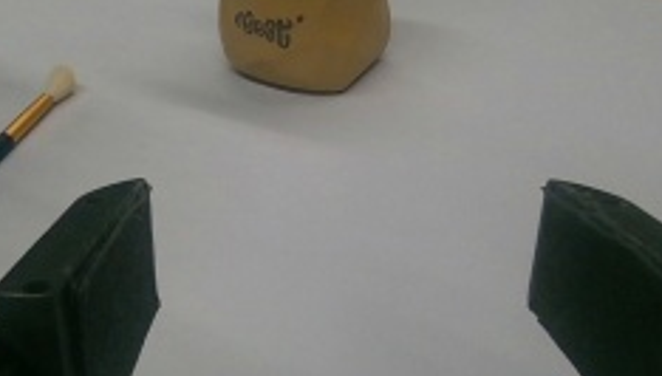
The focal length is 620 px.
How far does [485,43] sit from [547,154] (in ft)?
0.33

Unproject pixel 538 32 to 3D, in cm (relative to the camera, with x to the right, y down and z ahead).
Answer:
(11.1, -8.4, 33.9)

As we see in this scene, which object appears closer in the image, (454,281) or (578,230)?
(578,230)

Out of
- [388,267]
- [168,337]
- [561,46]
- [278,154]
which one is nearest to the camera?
[168,337]

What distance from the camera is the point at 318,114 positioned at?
0.925 feet

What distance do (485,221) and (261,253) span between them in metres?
0.08

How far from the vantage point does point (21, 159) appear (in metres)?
0.26

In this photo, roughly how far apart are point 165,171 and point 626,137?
0.622 ft

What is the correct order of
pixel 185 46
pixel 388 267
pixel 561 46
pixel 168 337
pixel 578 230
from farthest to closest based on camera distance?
pixel 185 46
pixel 561 46
pixel 388 267
pixel 168 337
pixel 578 230

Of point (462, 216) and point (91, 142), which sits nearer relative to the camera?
point (462, 216)

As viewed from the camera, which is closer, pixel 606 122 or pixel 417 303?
pixel 417 303

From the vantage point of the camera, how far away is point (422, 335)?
18.3 cm

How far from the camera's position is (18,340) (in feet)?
0.22

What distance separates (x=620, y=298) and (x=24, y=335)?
72 mm

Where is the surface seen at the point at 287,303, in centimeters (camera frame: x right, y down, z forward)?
(-1.4, 3.7, 19.4)

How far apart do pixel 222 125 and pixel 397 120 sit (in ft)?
0.26

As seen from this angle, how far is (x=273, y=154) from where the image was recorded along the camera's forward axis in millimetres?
259

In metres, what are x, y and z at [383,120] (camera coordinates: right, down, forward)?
(0.023, -0.030, 0.275)

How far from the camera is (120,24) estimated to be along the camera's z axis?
0.37m

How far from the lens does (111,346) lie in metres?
0.08

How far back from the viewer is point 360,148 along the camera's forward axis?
0.26 m

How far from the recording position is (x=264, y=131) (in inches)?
10.72

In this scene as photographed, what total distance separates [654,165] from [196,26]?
0.25 metres
